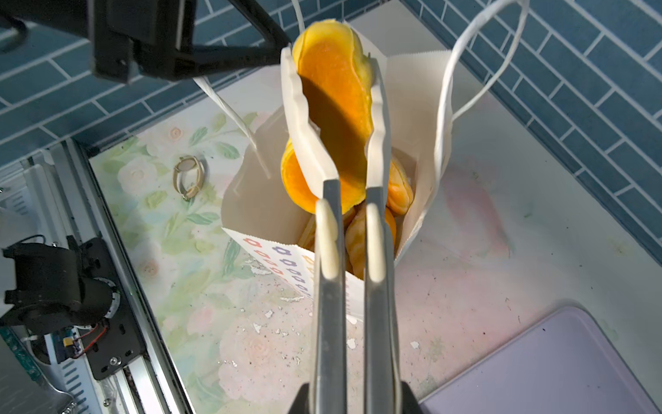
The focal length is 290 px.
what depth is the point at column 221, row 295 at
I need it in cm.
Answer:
About 46.6cm from the camera.
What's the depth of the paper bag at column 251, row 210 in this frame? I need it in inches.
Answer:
Roughly 10.3in.
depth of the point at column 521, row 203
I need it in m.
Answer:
The depth is 0.494m.
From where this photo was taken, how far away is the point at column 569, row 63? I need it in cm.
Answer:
Around 46.0cm.
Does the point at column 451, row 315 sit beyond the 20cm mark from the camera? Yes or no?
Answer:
yes
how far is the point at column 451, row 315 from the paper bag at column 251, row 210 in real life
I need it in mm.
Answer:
Around 343mm, point to point.
